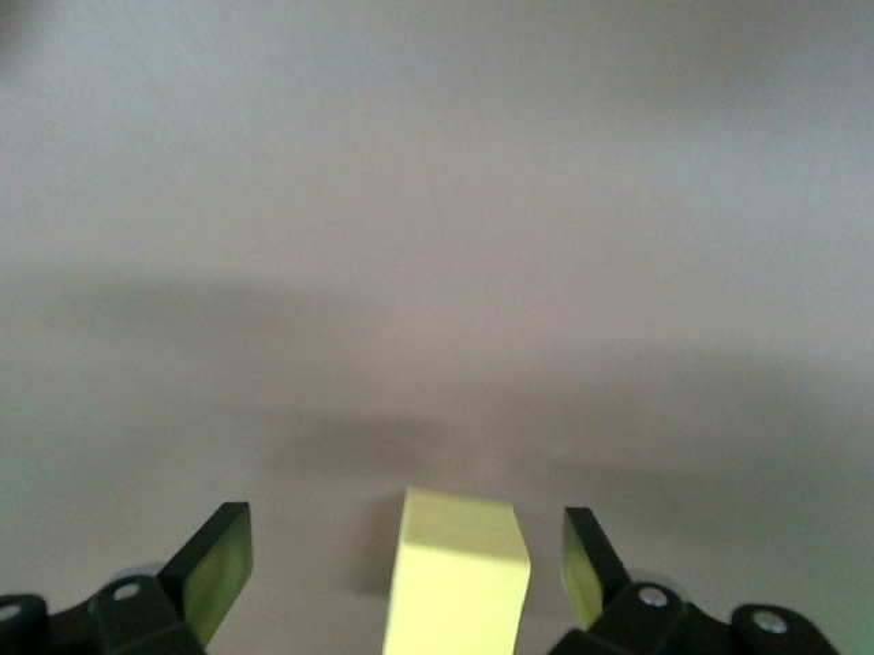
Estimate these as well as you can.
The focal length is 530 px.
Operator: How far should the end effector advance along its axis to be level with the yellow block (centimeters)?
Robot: 7
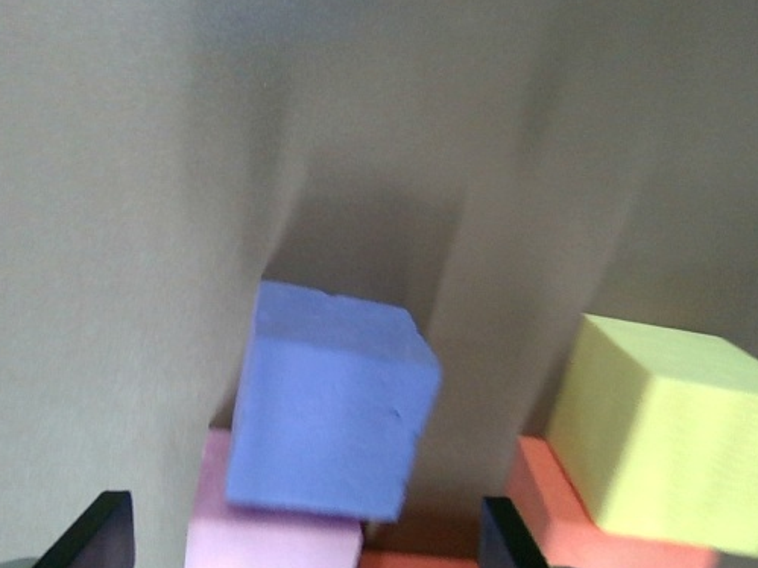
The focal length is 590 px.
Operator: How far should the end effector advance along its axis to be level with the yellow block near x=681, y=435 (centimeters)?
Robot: 3
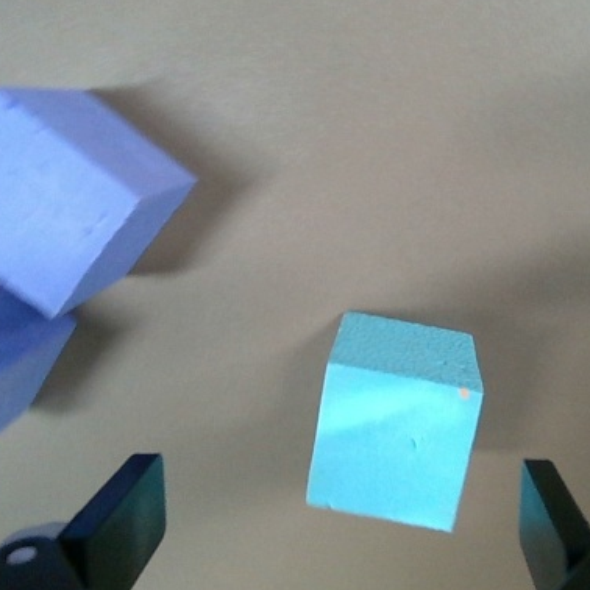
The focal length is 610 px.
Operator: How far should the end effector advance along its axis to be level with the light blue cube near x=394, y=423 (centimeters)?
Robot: 6
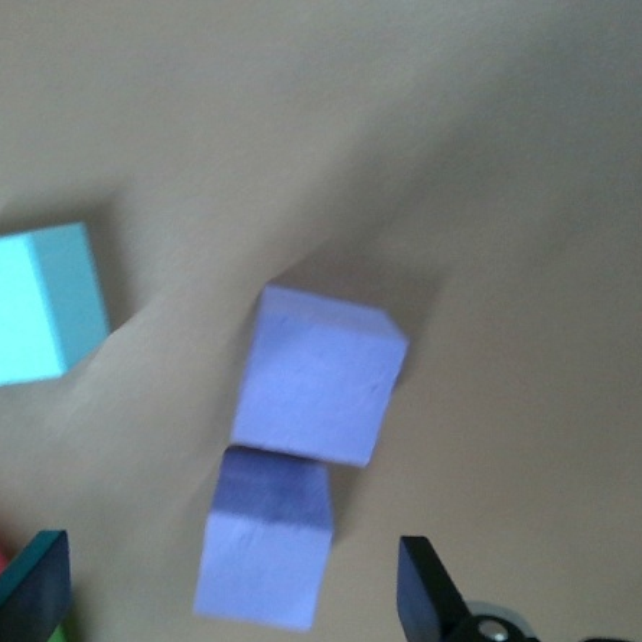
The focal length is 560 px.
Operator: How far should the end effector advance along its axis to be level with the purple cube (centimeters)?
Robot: 8
